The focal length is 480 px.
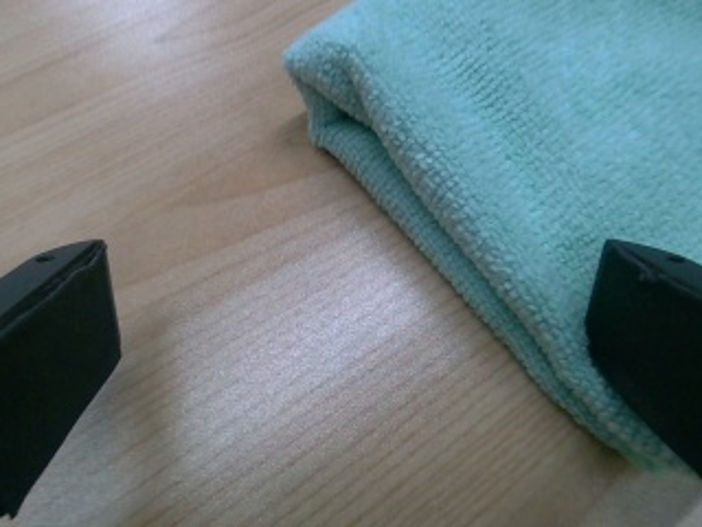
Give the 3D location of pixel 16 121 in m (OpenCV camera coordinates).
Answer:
(-0.092, -0.039, 0.124)

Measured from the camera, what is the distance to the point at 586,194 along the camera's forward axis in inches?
3.88

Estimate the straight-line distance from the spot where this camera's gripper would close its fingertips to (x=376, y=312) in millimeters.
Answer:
10

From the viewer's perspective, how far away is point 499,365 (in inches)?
4.11

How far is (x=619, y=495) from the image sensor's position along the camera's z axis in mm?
95

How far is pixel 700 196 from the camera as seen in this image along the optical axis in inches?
4.02

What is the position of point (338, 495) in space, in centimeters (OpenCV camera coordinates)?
(-0.2, 4.5, 9.2)

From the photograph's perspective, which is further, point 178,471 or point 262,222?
point 262,222

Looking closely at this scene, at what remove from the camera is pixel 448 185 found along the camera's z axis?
93 mm

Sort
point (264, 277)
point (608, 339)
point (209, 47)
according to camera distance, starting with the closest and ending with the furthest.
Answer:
point (608, 339), point (264, 277), point (209, 47)

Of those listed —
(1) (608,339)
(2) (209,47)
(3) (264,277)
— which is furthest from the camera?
(2) (209,47)

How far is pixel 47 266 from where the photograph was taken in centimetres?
7.1

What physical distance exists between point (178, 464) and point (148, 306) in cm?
3.5

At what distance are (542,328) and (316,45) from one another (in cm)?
7.1

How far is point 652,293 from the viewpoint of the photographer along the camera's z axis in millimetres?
75

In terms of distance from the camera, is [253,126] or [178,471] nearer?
[178,471]

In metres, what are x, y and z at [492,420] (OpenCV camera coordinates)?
(0.029, 0.032, 0.100)

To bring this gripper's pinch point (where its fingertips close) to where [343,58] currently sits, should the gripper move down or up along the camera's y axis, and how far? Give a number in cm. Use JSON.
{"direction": "up", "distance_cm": 4.5}

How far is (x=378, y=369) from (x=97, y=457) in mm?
60

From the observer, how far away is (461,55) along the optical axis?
0.105 meters

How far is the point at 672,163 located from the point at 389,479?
3.46 inches

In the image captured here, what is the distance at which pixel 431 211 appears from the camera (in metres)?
0.096

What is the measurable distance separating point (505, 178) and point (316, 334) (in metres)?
0.051

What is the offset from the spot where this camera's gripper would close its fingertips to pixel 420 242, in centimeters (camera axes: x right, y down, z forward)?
(1.3, -0.7, 0.1)

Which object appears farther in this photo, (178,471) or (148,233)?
(148,233)

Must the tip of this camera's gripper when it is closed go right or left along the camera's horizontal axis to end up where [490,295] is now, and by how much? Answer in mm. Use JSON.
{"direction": "right", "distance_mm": 27}

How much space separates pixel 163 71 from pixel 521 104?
0.098m
